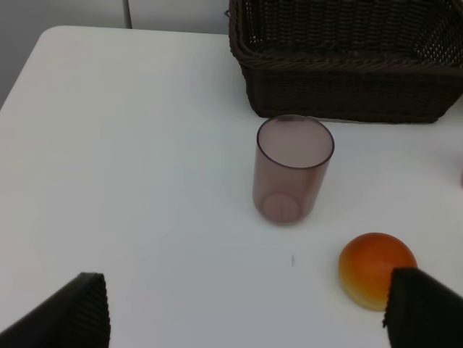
Can you estimate how wide the translucent purple cup actually is? Use centimetres. Leave out the unit.
6.5

What is the true length of the translucent purple cup, not its size in pixels? Use centimetres. Leave out the unit.
10.9

Of the dark brown basket and the translucent purple cup, which lies nearer to the camera?
translucent purple cup

